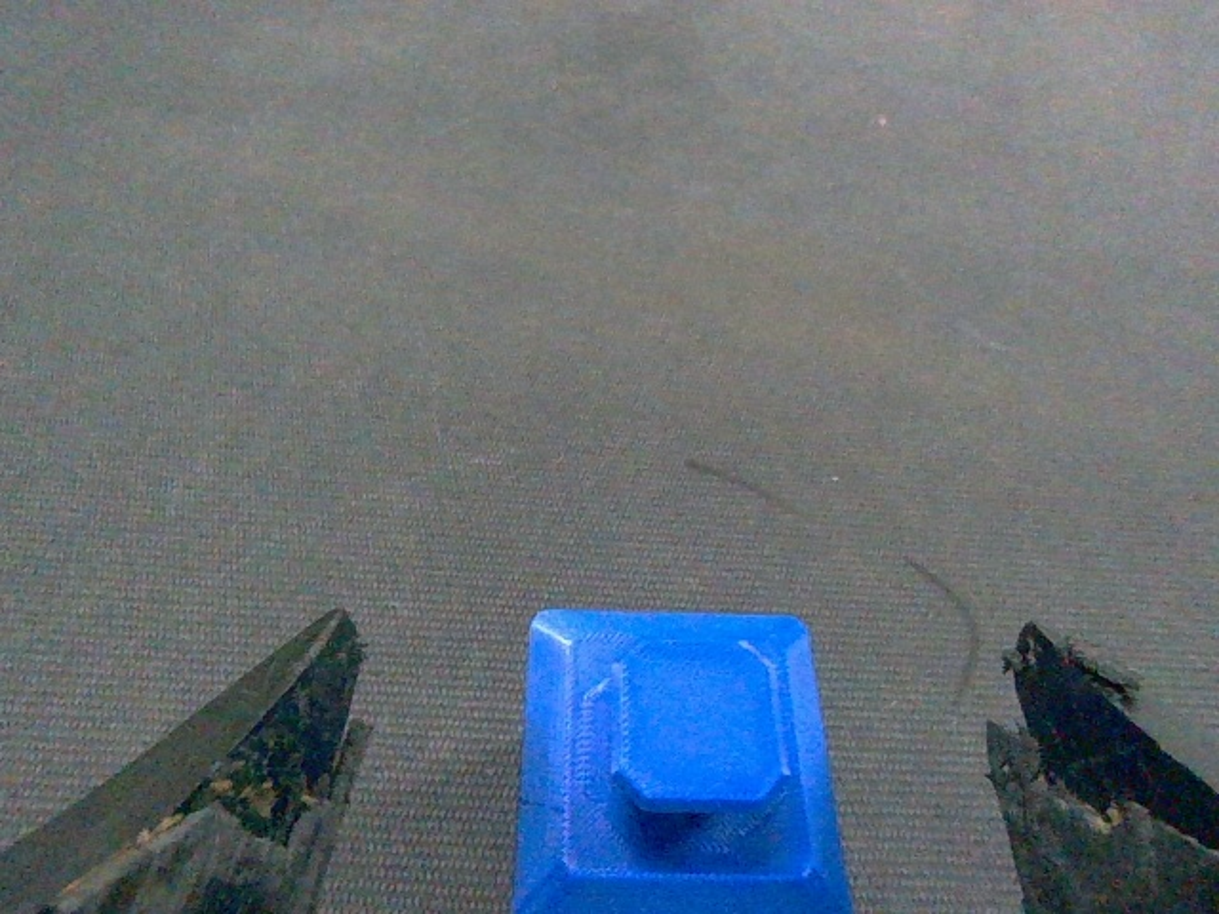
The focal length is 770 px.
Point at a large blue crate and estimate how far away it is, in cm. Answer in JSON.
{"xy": [679, 791], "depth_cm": 8.9}
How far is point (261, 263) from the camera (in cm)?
28.0
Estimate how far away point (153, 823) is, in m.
0.063
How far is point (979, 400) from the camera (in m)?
0.270
